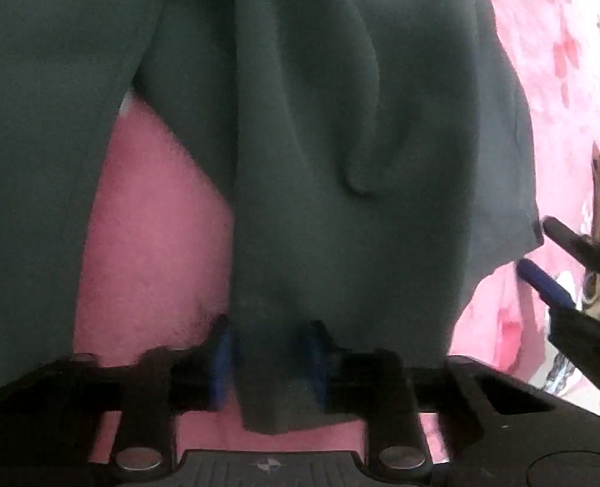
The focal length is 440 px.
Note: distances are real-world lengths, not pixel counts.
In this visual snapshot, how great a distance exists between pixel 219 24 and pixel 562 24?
394mm

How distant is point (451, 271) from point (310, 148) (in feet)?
0.25

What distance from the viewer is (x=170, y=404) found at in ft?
0.26

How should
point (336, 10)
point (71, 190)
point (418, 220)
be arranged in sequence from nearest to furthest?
point (71, 190) < point (336, 10) < point (418, 220)

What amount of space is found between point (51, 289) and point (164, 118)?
2.35 inches

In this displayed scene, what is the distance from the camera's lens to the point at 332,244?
148 millimetres

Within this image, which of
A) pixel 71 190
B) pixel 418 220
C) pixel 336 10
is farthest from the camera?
pixel 418 220

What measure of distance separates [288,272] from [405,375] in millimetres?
58

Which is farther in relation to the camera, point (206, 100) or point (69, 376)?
point (206, 100)

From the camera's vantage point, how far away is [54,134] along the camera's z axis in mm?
101

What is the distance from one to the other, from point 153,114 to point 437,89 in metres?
0.10

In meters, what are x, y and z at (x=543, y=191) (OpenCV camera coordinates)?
(0.184, -0.037, 0.298)

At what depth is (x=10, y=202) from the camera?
3.73 inches

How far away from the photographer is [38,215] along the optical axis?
0.328 feet

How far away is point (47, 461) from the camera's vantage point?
0.05 metres

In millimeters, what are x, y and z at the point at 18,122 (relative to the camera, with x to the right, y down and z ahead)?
(-71, -30, 93)

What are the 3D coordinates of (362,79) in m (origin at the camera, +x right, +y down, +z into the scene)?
(0.021, -0.054, 0.140)

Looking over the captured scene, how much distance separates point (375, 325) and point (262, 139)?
8.2 centimetres

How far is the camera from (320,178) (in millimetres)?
144

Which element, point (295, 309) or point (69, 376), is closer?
point (69, 376)

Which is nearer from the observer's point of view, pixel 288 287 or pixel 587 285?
pixel 288 287

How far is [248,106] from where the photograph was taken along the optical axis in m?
0.13

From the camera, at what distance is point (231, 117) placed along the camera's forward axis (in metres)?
0.13
